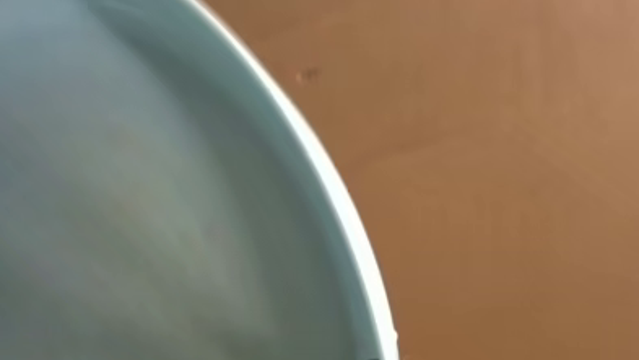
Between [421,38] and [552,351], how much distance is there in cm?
27.6

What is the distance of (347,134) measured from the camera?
1.370ft

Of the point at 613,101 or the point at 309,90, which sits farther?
the point at 309,90

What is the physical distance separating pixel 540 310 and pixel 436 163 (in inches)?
5.87

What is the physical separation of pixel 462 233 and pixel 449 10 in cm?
16.8

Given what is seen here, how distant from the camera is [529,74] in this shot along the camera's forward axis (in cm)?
36.0

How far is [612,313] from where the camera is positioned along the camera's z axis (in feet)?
1.289

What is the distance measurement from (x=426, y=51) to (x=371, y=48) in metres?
0.041

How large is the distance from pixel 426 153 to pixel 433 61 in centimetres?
6.9

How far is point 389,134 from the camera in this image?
1.335ft

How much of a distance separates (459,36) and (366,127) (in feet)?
0.319

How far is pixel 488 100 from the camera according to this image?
1.230 feet

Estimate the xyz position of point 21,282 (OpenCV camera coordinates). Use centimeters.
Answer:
(-8.0, 2.8, 15.6)

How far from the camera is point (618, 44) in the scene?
0.337m

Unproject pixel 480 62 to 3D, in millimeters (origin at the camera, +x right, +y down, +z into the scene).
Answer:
(116, -84, 369)

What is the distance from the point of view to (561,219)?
1.250 ft

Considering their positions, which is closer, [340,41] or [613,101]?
[613,101]

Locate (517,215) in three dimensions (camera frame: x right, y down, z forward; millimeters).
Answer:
(153, 27, 390)

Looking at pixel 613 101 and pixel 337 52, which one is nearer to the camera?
pixel 613 101

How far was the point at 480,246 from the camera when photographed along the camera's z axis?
40.4 centimetres

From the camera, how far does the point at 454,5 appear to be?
366 mm
